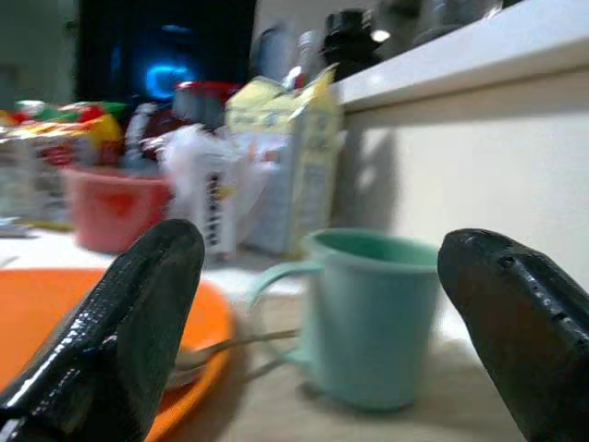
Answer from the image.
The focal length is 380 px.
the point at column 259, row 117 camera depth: 453 mm
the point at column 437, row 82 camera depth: 322 mm
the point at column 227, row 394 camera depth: 191 mm
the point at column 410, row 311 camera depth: 177 mm
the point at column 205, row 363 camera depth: 191 mm
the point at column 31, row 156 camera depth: 443 mm
